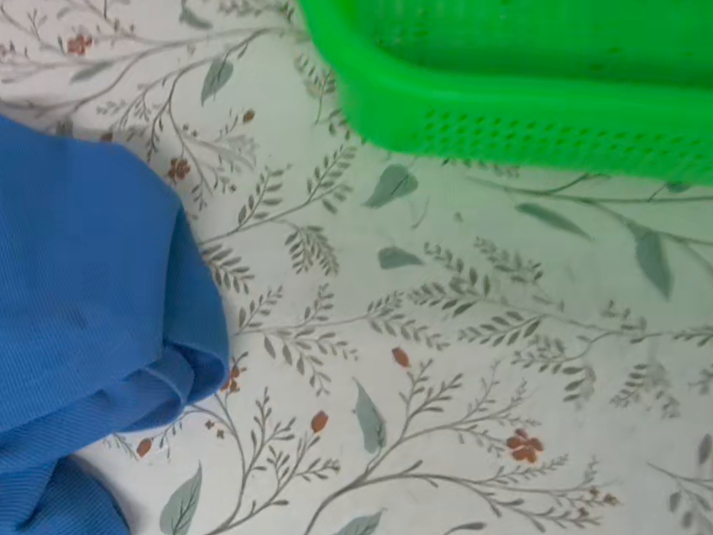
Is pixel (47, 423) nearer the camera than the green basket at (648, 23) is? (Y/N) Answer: Y.
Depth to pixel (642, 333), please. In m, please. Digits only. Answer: 0.324
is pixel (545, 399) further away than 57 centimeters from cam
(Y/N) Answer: N.
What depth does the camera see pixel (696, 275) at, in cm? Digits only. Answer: 34.0
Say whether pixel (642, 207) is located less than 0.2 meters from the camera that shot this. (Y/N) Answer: N.
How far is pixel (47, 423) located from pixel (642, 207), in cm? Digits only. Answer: 31.5
